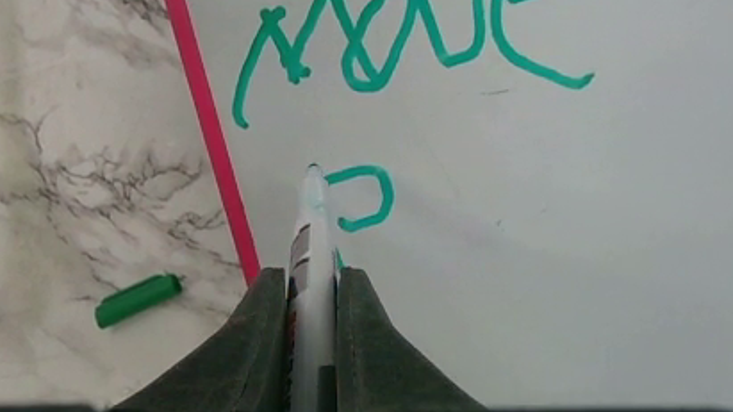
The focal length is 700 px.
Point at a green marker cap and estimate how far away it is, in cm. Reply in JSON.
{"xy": [122, 305], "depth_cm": 33.0}
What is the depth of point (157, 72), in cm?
36.5
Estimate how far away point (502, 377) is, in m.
0.234
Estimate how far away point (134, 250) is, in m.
0.345
